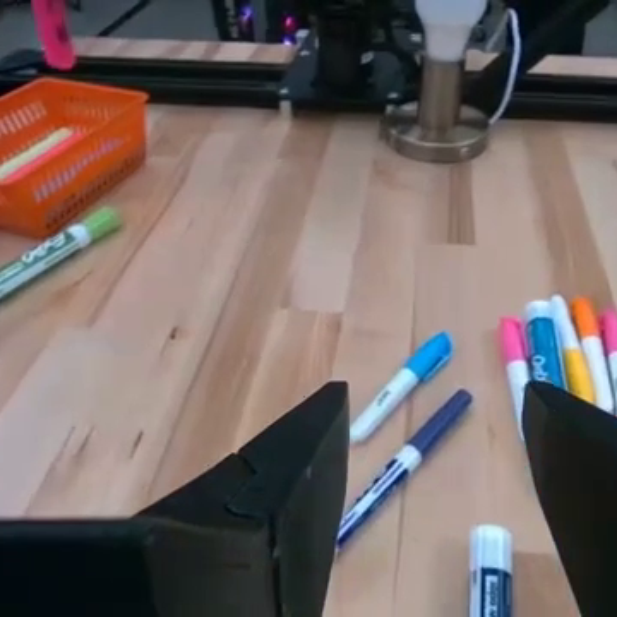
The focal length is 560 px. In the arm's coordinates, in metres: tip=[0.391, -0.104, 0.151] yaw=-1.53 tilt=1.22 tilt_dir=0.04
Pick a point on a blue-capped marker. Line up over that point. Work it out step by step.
Blue-capped marker: at (400, 389)
Going straight down, the gripper lands: below the picture
Error right in the picture: about -0.008 m
Error up in the picture: about 0.132 m
Picture right, in the arm's axes = (cos(yaw), sin(yaw)) = (cos(-1.53), sin(-1.53)) = (0.041, -0.999)
Picture up, in the arm's axes = (-sin(yaw), cos(yaw)) = (0.999, 0.041)
Move = error right * picture right + error up * picture up = -0.008 * (0.041, -0.999) + 0.132 * (0.999, 0.041) = (0.132, 0.013) m
New position = tip + move = (0.391, -0.104) + (0.132, 0.013) = (0.523, -0.091) m
Length of the move = sqrt(0.132^2 + 0.013^2) = 0.133 m
Lined up to begin with (within 0.02 m)? 0.133 >= 0.02, so no
